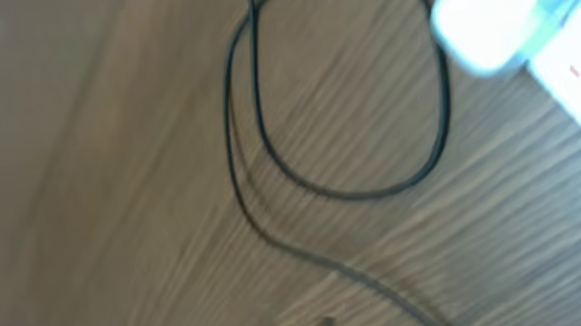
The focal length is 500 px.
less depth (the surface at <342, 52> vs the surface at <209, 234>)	The surface at <342, 52>.
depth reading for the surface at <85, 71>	61.3 centimeters.
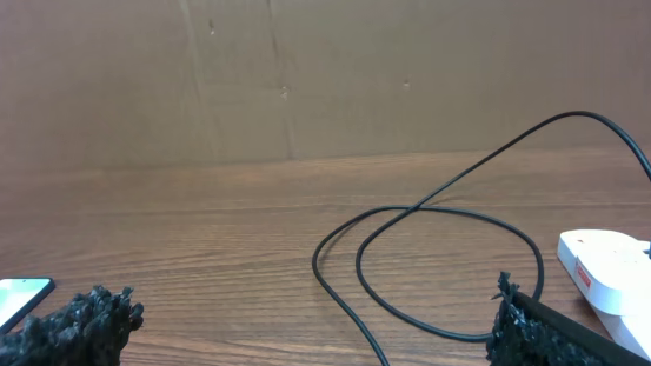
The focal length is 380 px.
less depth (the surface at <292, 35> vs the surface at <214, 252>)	The surface at <214, 252>.
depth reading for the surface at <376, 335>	31.6 centimeters.
